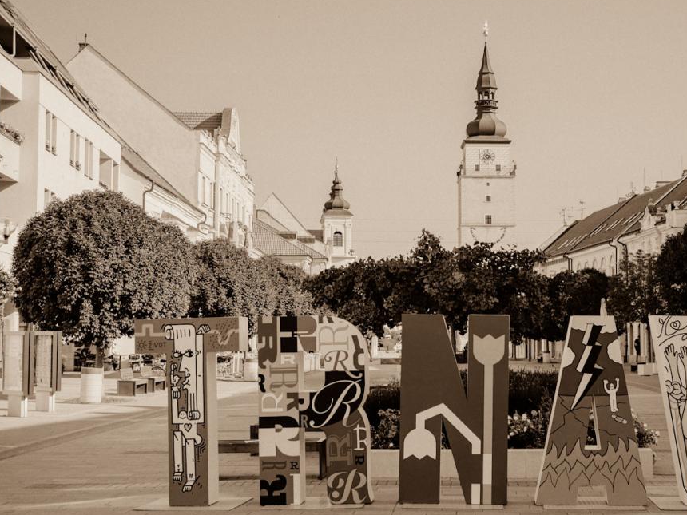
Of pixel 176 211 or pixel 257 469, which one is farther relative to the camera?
pixel 176 211

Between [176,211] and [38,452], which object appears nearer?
[38,452]

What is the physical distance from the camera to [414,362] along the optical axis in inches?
465

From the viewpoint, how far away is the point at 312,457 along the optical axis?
51.1ft

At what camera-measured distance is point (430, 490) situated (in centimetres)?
1188

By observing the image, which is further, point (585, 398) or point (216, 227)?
point (216, 227)

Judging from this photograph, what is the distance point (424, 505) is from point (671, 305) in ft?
101

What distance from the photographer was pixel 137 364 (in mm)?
41509

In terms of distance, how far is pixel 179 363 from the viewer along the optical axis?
11.9 m

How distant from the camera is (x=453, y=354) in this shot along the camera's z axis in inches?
460

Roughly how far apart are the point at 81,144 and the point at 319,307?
26.1 m

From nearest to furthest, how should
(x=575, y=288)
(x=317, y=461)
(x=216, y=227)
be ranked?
(x=317, y=461)
(x=575, y=288)
(x=216, y=227)

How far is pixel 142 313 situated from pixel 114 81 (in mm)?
37898

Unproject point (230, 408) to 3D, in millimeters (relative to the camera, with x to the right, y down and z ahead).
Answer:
(-2809, 3783, 28048)

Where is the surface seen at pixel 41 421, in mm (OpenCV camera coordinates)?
(-6508, 3538, 24573)

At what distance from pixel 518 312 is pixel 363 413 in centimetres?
860

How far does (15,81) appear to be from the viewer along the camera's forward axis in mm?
37903

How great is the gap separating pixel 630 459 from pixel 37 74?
104ft

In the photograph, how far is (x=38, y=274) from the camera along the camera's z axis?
31232mm

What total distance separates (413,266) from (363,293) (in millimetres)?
1023

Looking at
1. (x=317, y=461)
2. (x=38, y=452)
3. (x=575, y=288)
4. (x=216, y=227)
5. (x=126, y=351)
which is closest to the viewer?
(x=317, y=461)

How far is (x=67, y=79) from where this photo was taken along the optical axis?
163ft

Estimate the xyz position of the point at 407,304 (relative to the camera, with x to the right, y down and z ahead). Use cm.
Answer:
(117, 85, 1989)
